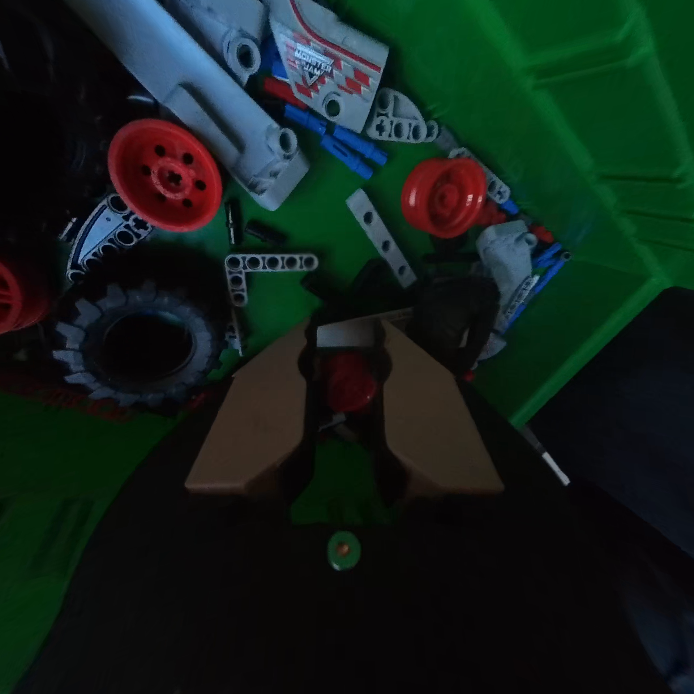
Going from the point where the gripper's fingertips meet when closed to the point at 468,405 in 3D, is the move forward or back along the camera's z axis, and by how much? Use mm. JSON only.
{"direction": "back", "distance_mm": 69}

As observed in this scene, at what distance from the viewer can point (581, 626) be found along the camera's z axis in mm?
42

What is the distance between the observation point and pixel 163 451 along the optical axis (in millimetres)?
70

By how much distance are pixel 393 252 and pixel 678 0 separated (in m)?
0.100

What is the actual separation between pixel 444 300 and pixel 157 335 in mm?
130

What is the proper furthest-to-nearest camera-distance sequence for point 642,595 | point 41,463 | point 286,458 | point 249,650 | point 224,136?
point 642,595 → point 41,463 → point 224,136 → point 286,458 → point 249,650

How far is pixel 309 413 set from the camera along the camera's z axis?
81 millimetres

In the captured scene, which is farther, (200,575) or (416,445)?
(416,445)

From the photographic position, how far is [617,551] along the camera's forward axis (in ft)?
0.709

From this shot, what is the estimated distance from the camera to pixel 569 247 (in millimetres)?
170

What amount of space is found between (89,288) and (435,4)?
0.127 meters

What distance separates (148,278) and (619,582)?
343 mm

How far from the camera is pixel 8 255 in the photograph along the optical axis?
3.63 inches

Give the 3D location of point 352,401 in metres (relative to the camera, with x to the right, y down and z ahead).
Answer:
(0.003, 0.030, 0.162)

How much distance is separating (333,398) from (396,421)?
0.086 metres

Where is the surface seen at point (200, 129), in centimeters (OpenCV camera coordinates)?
(-4.5, -6.7, 9.0)

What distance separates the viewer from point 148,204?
0.096 metres

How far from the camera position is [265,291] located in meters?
0.140

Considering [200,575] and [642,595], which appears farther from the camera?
[642,595]

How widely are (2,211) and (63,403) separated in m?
0.094

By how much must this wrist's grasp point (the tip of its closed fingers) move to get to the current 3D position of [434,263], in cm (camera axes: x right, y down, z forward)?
(4.7, -3.0, 0.4)

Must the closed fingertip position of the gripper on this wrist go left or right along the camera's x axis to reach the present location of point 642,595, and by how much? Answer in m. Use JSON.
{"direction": "right", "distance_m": 0.201}

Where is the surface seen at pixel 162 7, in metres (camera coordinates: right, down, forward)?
(-0.047, -0.086, 0.074)

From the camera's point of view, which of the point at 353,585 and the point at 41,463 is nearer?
the point at 353,585

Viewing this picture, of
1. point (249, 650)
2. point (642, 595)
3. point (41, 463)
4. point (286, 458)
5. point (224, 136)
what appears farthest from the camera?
point (642, 595)

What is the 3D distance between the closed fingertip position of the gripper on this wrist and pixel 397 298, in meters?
0.032

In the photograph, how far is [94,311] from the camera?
0.093 metres
